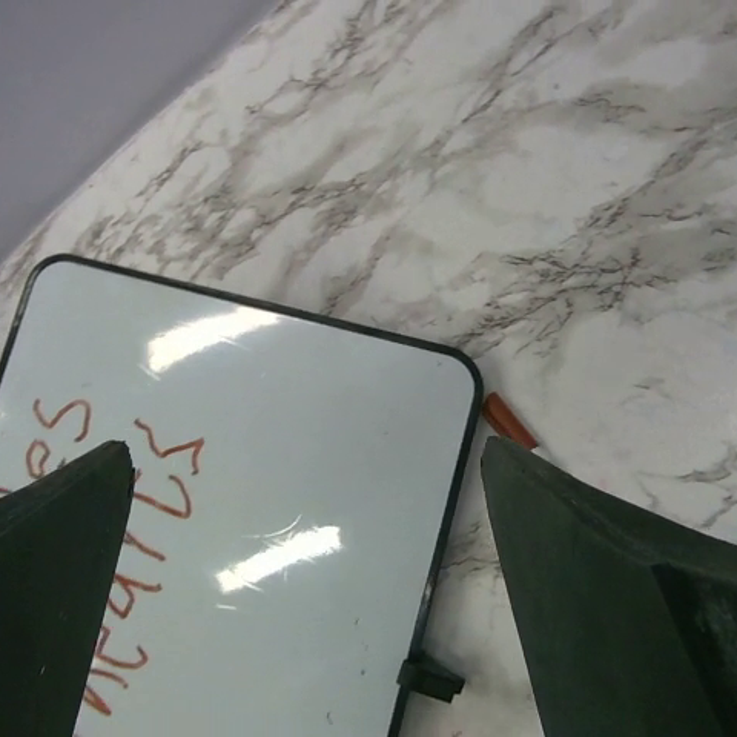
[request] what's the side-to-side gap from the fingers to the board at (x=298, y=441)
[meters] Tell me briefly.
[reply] Measured left/right from the fingertips, the board at (x=298, y=441) sits 0.012 meters to the left.
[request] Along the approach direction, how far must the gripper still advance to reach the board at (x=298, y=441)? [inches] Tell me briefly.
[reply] The approach depth from the fingertips to the board at (x=298, y=441) is about 4.7 inches.
